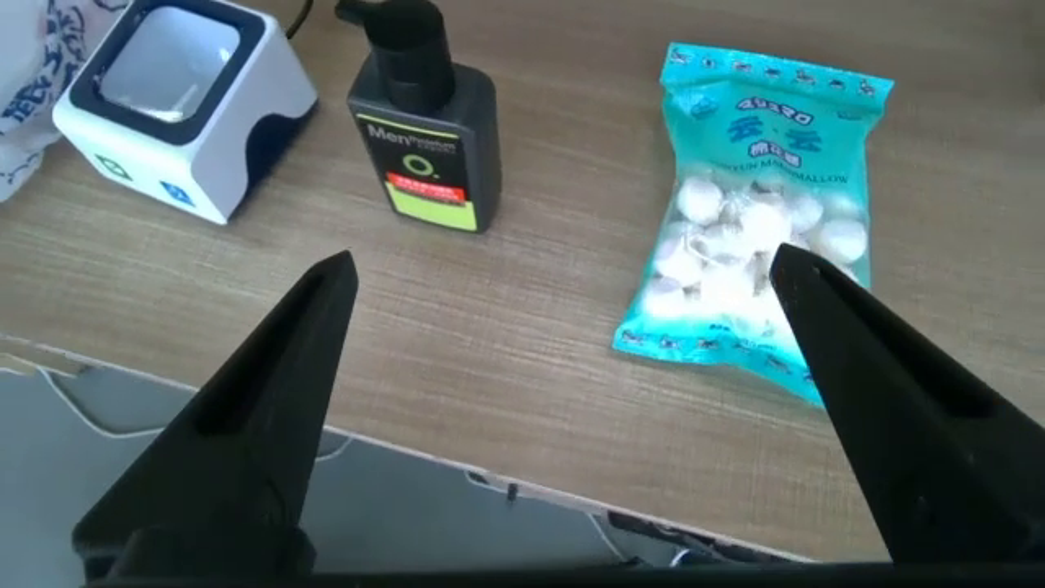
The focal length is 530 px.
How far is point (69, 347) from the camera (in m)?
0.309
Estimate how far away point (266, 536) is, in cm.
7.4
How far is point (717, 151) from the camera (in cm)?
33.2
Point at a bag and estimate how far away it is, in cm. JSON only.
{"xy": [771, 116], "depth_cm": 33.7}
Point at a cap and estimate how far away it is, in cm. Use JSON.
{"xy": [404, 26], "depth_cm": 22.5}
